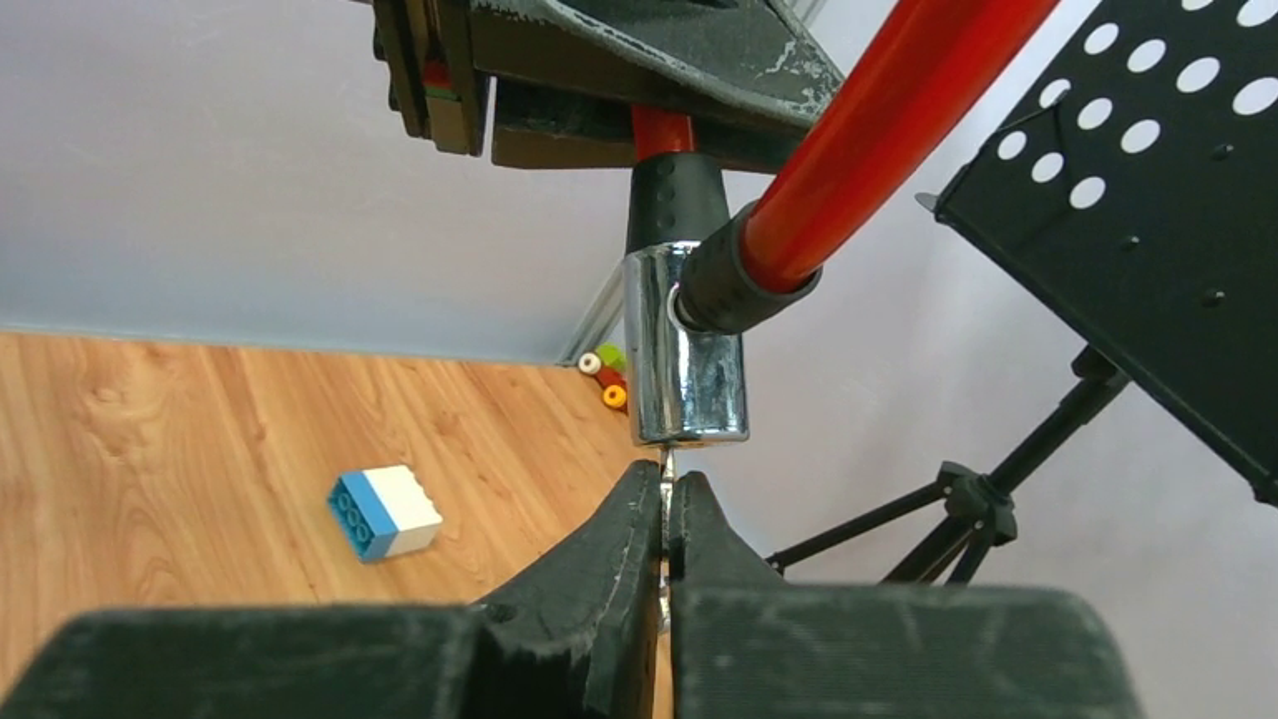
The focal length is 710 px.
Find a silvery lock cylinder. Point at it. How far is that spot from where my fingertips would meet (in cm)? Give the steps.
Where the fingertips would meet: pixel (667, 480), depth: about 14.9 cm
Silvery lock cylinder: pixel (686, 364), depth: about 13.3 cm
Ahead = object depth - fingertip depth = 13.3 - 14.9 = -1.6 cm
Right of the fingertips: about 0.4 cm
Down from the fingertips: about -2.4 cm
Distance = sqrt(ahead^2 + right^2 + down^2) = sqrt((-1.6)^2 + 0.4^2 + (-2.4)^2) = 2.9 cm
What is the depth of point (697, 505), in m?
0.12
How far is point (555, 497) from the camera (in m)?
0.71
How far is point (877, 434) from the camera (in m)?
0.75
